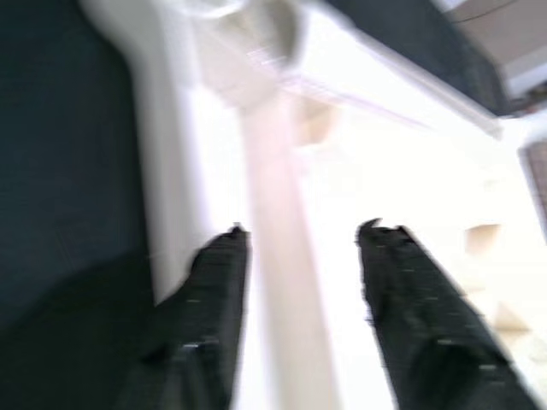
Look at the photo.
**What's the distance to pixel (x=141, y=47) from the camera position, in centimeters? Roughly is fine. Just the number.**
14

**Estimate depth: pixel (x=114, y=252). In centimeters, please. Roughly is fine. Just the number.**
12

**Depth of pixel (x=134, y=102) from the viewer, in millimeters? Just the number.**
143

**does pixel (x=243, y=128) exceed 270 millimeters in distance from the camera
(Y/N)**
N.

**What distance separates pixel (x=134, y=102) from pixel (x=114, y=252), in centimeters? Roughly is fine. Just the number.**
6

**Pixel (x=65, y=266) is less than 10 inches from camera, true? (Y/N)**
Y.

